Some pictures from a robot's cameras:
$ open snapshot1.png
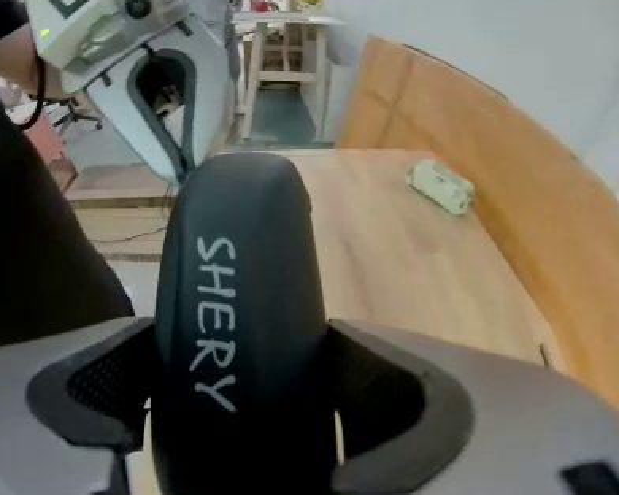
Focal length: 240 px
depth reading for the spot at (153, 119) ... 10.7 cm
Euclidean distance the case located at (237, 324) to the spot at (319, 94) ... 142.3 cm
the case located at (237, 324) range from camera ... 8.8 cm
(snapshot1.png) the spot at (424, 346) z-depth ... 8.2 cm
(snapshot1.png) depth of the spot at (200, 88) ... 11.1 cm
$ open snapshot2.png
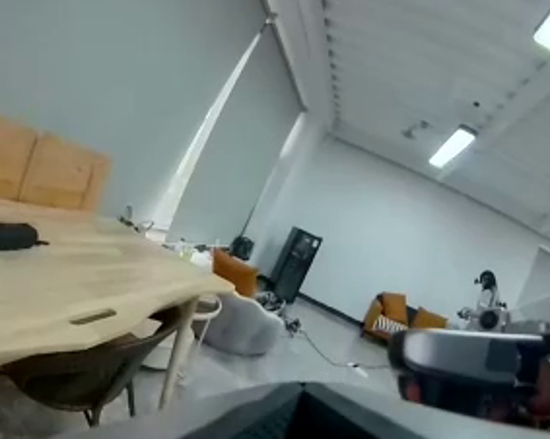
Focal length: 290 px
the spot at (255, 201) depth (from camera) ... 383.2 cm
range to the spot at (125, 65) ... 129.0 cm
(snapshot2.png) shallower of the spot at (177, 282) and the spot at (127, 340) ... The spot at (127, 340)
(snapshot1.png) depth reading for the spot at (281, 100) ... 177.2 cm
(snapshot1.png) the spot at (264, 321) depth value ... 9.2 cm
